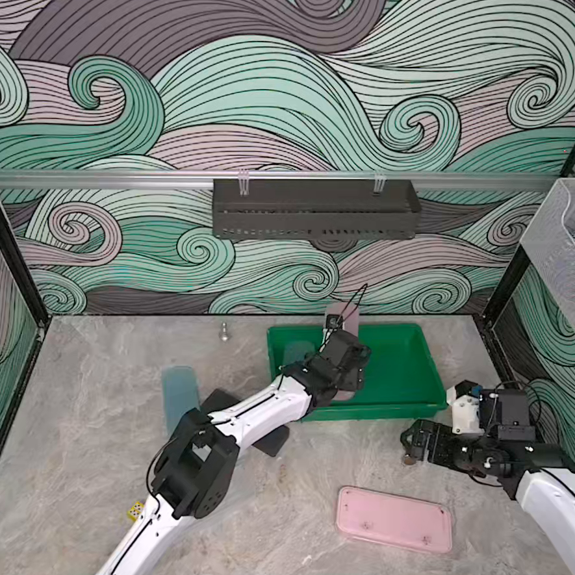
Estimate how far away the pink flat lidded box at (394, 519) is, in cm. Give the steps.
Edge pixels: (334, 508), (453, 530)
Actual span ≈ 21.3 cm
Span in pixels = √((453 − 334)² + (530 − 508)²) = 121 px
Focal length ≈ 470 px
Depth = focal length × actual span ÷ span in pixels = 470 × 21.3 ÷ 121 = 82.7 cm
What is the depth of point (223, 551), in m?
0.855
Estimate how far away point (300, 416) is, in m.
0.755
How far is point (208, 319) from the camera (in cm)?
123.6
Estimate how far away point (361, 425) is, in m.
1.025
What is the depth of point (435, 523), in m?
0.859
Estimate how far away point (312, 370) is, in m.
0.793
